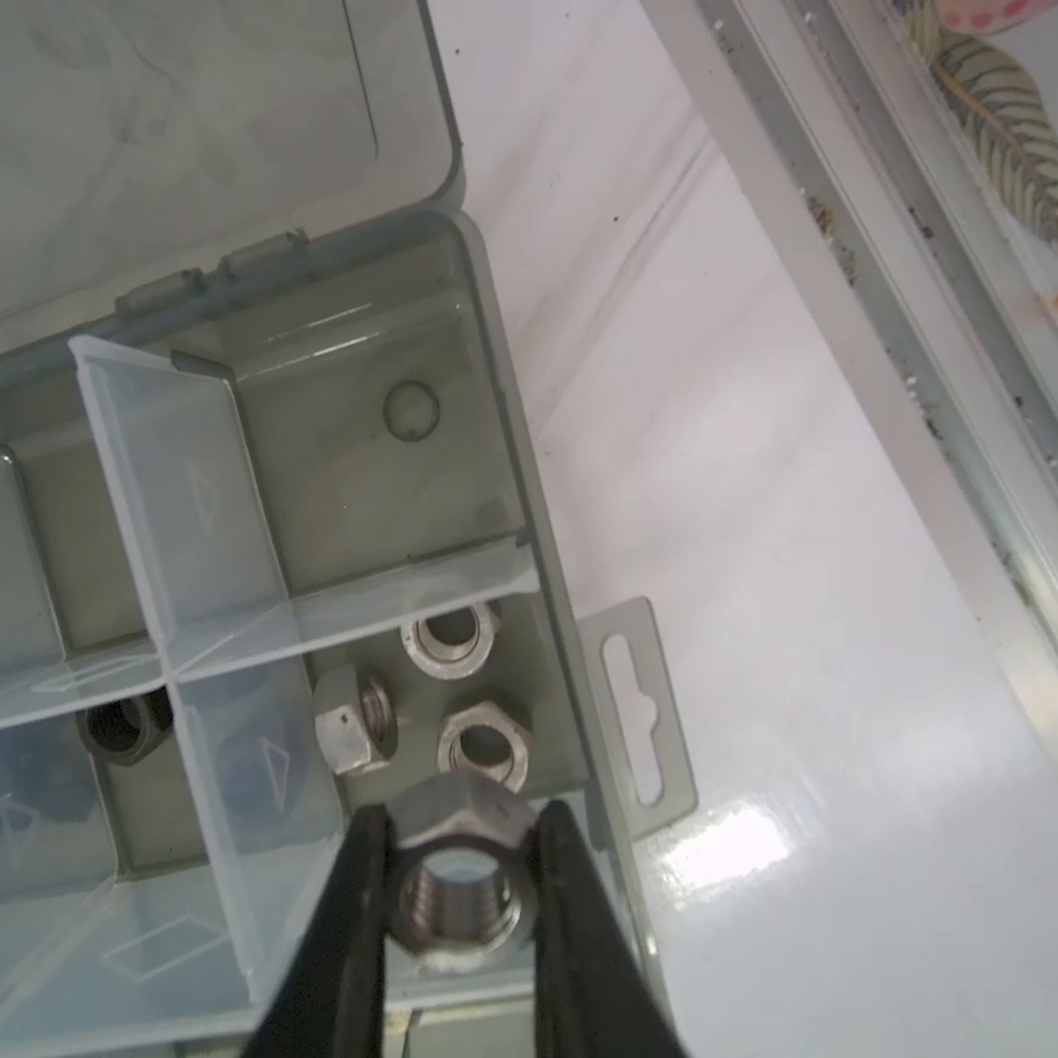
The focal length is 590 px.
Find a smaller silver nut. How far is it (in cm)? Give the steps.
Location: (485, 740)
Endpoints: (442, 730), (529, 752)
Size in the image = √((529 − 442)² + (752 − 730)²) = 90 px
Physical size ≈ 2.4 cm
Depth = focal length × physical size / size in the image = 590 × 2.4 / 90 = 15.7 cm
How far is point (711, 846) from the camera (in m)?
0.16
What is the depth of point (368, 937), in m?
0.06
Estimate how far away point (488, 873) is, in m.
0.08
